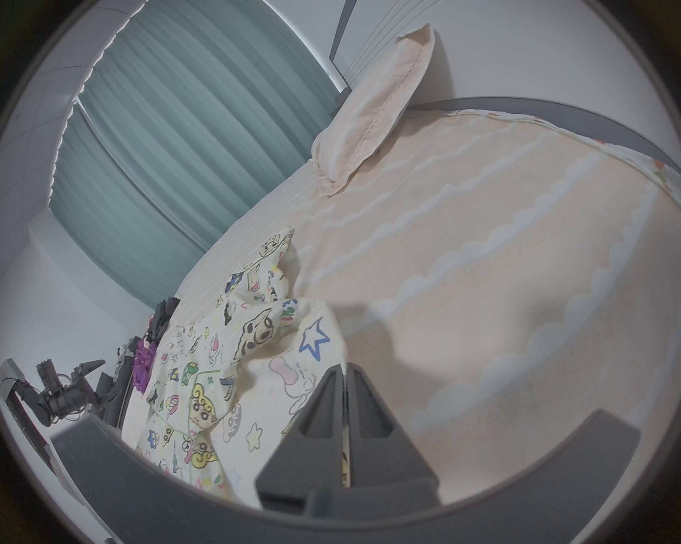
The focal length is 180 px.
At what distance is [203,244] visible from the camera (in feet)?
4.916

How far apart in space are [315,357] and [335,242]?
0.150 m

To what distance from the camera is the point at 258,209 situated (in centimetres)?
83.7

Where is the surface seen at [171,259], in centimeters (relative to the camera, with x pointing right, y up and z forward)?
(-180.7, 12.7, 152.3)

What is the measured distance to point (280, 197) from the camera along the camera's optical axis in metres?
0.669

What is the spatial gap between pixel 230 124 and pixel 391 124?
1.369 m

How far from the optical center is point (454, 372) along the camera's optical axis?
0.259ft

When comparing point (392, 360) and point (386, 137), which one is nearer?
point (392, 360)

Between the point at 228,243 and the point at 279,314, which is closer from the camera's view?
the point at 279,314

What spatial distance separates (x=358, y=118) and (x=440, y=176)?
23.6 centimetres

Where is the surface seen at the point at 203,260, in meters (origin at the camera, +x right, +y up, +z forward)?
(-0.923, 0.073, 1.059)

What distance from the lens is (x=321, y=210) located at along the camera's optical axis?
0.308 metres

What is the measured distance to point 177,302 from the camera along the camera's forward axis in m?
0.738

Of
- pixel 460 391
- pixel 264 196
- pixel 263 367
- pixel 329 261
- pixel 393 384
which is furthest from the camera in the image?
pixel 264 196

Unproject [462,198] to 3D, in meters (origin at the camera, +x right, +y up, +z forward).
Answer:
(0.117, 0.070, 0.148)

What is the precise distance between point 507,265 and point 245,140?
1602 mm

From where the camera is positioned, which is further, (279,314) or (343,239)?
(343,239)

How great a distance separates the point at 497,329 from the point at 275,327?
13.7 centimetres

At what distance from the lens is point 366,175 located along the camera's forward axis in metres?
0.300

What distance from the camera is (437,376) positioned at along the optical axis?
0.271 ft

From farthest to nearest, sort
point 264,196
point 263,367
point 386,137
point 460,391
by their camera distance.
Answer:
point 264,196, point 386,137, point 263,367, point 460,391

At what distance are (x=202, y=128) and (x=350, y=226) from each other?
1.600 metres

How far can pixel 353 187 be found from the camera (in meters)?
0.302
